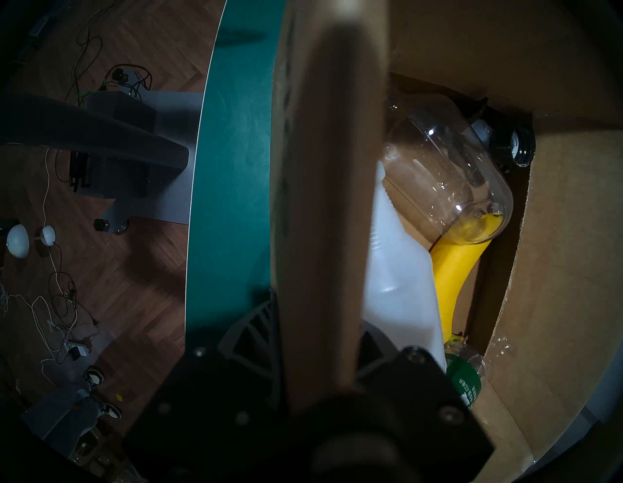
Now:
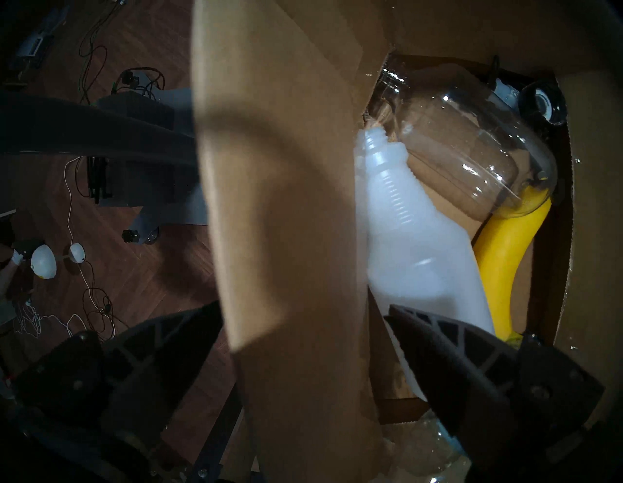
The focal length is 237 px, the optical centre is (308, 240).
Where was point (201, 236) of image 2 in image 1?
[168, 232]
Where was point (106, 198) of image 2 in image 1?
[84, 188]
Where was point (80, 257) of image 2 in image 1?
[51, 240]
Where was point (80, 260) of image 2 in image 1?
[50, 243]
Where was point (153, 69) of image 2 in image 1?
[142, 68]
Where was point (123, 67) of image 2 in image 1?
[114, 61]
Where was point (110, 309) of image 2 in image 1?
[74, 295]
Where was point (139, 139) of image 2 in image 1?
[122, 140]
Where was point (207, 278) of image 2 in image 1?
[171, 272]
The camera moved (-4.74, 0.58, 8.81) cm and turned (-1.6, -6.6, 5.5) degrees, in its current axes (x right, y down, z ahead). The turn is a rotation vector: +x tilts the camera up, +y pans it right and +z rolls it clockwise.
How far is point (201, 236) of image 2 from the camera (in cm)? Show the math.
Same point in image 1: (168, 232)
Lens distortion: small
Without the rotation = (168, 232) rotated by (1.6, 6.6, -5.5) degrees = (202, 237)
Parallax in x = 202 - 201 = 1 px, too small to triangulate
Estimated depth ~ 105.2 cm
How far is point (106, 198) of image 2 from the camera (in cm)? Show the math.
Same point in image 1: (84, 188)
Lens distortion: too large to triangulate
Estimated depth ~ 66.6 cm
